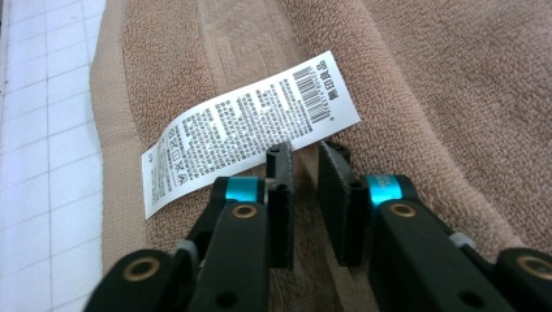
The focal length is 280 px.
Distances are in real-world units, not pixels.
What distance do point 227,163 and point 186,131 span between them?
23mm

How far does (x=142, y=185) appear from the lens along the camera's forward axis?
108mm

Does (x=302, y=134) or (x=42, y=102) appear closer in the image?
(x=302, y=134)

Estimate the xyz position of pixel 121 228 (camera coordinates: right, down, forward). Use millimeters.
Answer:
(-53, 25, 98)

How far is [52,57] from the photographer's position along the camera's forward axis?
157 millimetres

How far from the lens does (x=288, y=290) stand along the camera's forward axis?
8.8 cm

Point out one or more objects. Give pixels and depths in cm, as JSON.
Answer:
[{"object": "label", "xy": [254, 122], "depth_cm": 11.0}, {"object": "towel", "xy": [422, 78], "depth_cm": 12.1}]

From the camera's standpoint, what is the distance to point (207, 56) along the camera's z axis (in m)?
0.140

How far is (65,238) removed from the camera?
0.366 feet

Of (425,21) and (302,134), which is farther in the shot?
(425,21)

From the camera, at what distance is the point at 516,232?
88mm

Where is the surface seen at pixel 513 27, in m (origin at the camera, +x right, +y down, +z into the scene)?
(0.098, -0.053, 0.116)

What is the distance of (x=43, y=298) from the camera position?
0.336 ft

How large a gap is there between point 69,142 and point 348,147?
126mm

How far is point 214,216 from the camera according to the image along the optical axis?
0.074 metres

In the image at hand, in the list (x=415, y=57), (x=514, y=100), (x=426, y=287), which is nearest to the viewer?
(x=426, y=287)

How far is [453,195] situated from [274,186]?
0.056 metres

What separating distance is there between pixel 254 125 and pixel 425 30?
0.307 feet
